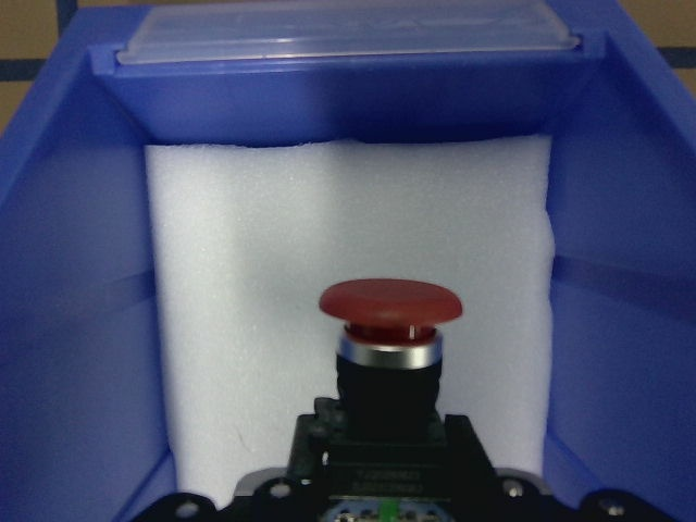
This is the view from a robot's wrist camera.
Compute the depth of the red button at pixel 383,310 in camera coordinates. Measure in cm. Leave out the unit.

13.6

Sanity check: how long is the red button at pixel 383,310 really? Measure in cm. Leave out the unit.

4.0

